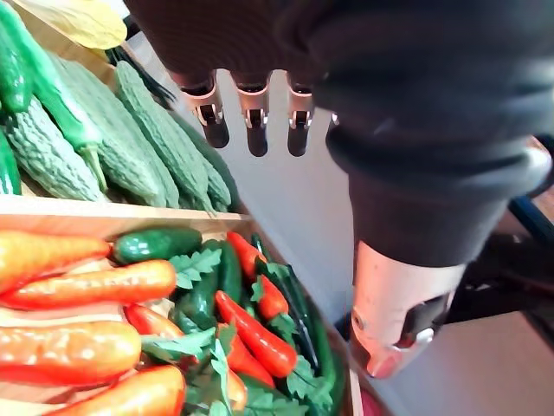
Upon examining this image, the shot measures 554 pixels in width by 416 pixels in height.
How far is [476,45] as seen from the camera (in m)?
0.042

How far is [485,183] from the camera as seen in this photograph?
64 mm

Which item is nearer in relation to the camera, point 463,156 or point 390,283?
point 463,156

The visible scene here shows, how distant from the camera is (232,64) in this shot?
0.231 feet

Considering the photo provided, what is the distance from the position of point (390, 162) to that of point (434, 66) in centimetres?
2.4

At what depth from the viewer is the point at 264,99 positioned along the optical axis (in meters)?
0.166

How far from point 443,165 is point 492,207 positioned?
24 mm

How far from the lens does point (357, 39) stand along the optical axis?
0.051 m

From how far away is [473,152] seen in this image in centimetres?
6.1

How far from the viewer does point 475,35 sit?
4.1 centimetres

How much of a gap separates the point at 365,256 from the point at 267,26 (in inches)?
3.31

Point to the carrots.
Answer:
[87, 287]

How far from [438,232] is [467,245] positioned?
0.014 meters

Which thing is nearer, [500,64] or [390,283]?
[500,64]

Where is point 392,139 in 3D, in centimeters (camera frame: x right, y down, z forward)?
(2.5, -1.8, 6.2)

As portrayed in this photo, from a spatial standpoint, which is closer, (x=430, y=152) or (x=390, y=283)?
(x=430, y=152)

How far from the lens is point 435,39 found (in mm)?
44

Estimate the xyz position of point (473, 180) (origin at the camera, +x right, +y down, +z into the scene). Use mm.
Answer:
(45, -8, 63)
